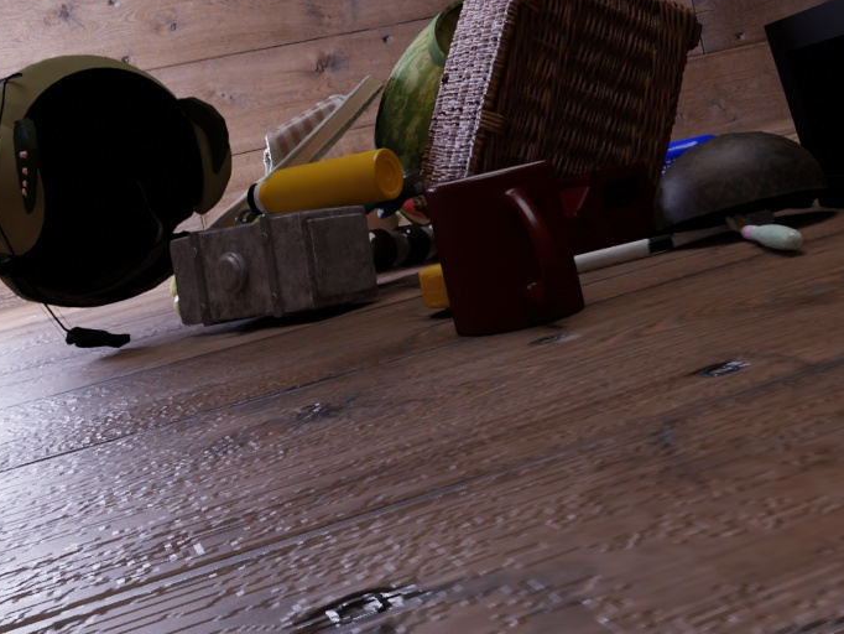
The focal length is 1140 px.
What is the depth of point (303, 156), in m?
1.116
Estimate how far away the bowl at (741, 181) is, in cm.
80.5
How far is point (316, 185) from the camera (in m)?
0.948
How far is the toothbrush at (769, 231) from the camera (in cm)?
70.4
